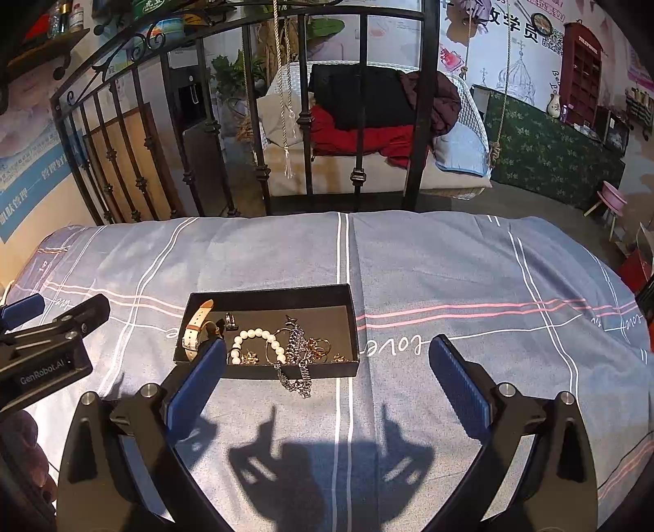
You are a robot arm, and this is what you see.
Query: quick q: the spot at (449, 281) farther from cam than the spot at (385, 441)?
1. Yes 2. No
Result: 1.
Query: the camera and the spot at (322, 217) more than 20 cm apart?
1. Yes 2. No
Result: 1.
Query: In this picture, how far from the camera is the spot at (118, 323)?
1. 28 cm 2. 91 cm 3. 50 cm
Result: 1.
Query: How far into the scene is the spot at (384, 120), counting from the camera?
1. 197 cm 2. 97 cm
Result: 2.
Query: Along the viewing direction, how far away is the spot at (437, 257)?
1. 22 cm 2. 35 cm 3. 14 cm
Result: 2.
